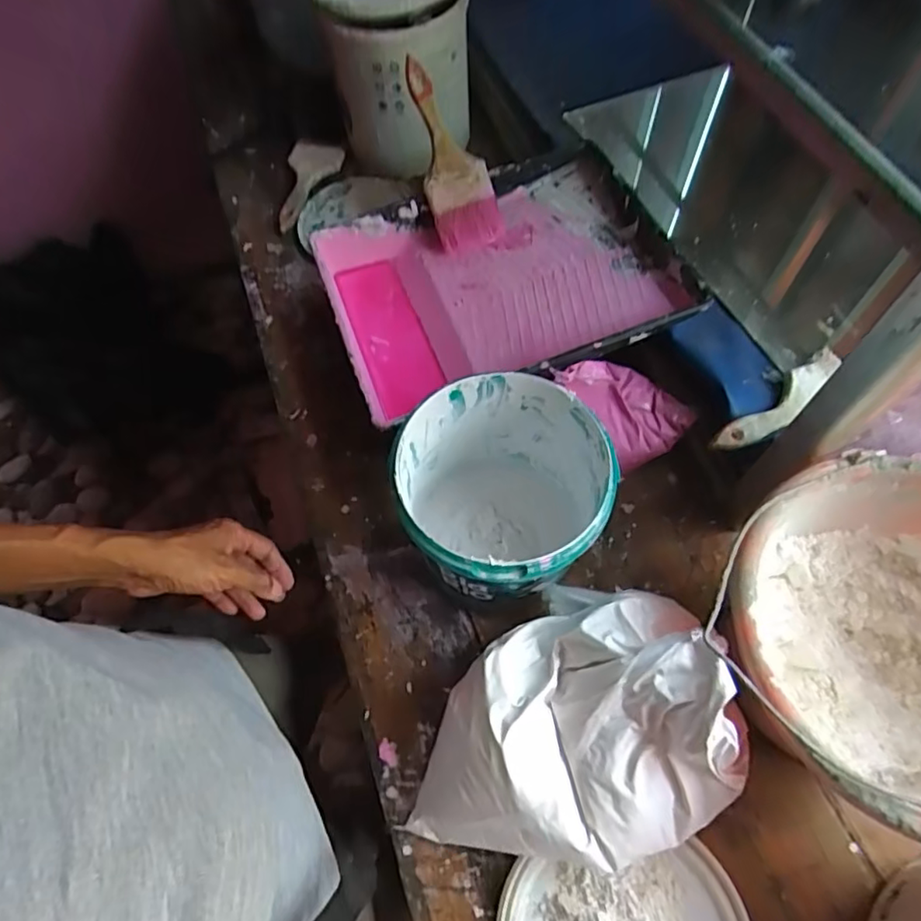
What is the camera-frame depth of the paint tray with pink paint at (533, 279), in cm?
67.5
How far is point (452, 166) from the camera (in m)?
0.67
